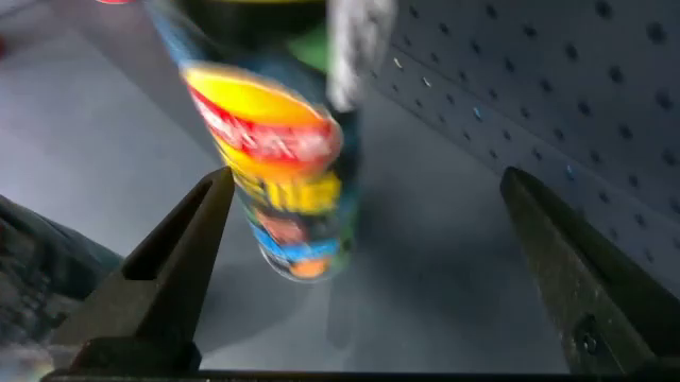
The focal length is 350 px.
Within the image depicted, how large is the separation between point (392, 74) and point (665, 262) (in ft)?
0.788

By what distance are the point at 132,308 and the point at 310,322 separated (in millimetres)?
160

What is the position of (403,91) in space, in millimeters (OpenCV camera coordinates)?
(57, -86, 299)

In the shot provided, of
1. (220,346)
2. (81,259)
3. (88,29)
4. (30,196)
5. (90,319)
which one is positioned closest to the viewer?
(90,319)

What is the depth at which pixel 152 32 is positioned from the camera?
1.131 feet

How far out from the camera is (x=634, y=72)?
0.607 ft

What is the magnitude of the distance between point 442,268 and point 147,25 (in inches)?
14.19

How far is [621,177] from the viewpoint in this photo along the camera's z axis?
0.225 meters

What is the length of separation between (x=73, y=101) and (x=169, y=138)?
0.316 ft

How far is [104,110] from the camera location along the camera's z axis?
0.967ft

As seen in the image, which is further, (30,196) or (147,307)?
(30,196)

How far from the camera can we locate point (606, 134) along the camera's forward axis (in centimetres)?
21.5

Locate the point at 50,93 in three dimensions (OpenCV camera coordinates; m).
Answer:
(-0.247, -0.085, 0.301)

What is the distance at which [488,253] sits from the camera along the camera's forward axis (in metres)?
0.247

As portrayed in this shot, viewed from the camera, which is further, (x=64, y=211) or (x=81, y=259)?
(x=64, y=211)

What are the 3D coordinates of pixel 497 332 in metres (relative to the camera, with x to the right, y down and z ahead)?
(0.103, 0.090, 0.222)

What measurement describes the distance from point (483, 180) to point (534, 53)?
100mm

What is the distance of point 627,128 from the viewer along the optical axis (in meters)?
0.205

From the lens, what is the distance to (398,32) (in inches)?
10.72

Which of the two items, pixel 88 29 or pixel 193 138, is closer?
pixel 193 138

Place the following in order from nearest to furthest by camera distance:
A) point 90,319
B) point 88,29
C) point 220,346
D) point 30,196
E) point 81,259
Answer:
point 90,319 → point 81,259 → point 220,346 → point 30,196 → point 88,29

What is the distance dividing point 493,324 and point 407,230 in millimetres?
81

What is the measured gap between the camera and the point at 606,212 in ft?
0.807
